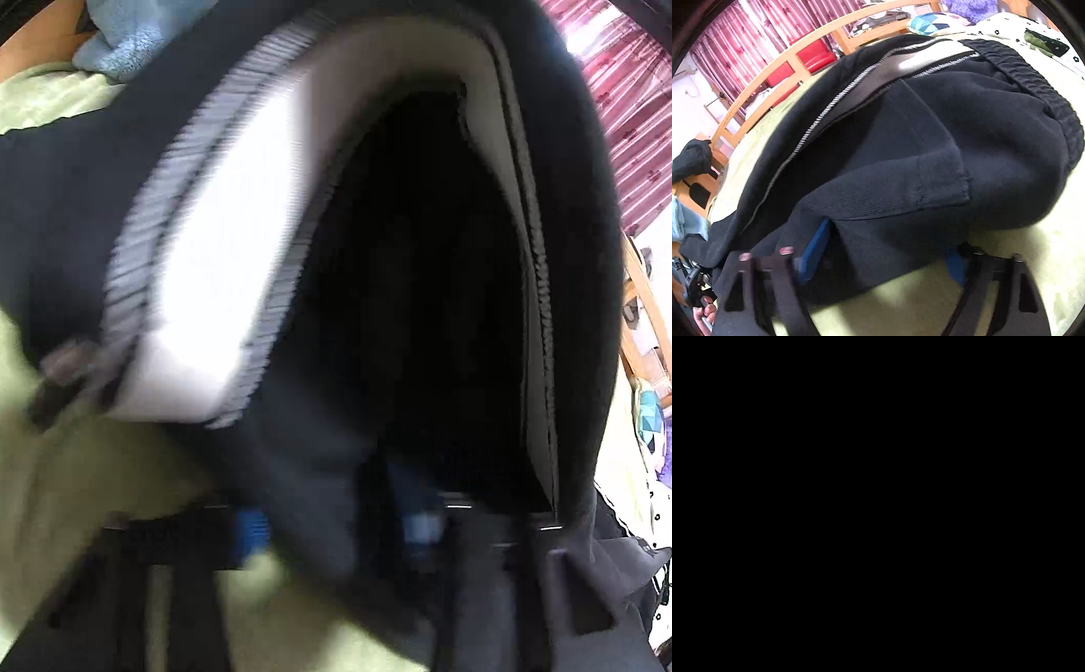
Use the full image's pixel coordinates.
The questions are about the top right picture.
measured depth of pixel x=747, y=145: 60.4 centimeters.
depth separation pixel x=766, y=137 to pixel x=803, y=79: 21.2 centimeters.
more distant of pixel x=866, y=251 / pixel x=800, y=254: Pixel x=866, y=251.
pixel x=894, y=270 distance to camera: 9.0 centimeters.
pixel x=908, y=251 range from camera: 8.6 centimeters.
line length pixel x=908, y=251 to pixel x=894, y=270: 1.8 centimeters.
